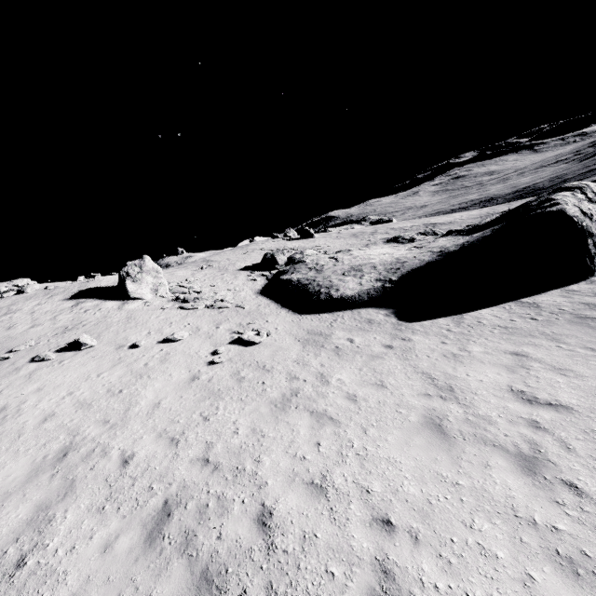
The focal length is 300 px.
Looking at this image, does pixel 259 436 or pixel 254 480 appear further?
pixel 259 436

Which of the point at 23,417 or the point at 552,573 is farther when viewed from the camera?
the point at 23,417

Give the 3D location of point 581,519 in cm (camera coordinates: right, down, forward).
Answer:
(414, 323, 435)

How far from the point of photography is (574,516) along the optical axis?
4.40 m

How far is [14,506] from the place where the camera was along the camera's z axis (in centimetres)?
627

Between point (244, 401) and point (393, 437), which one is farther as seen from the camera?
point (244, 401)

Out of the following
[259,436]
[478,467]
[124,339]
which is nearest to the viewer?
[478,467]

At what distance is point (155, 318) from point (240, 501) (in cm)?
1501

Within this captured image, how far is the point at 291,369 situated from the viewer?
1107cm

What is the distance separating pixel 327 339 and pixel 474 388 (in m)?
6.67

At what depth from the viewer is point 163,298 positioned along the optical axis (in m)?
22.3

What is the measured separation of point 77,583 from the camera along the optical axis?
462cm

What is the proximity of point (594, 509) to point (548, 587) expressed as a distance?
164cm

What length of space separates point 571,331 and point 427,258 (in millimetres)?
9994

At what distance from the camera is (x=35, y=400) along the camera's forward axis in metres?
10.3

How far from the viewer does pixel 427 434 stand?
21.7 feet

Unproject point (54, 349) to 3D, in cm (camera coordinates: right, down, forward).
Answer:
(-1180, 250, 1444)

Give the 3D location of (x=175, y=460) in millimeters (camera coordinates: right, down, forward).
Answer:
(-2880, 3821, 7008)

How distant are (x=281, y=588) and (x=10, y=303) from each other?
28.3m

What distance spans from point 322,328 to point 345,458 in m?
9.44

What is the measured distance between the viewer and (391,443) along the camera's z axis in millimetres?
6484

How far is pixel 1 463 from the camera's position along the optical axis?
7.57 m

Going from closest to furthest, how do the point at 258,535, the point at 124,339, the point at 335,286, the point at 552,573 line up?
the point at 552,573 < the point at 258,535 < the point at 124,339 < the point at 335,286
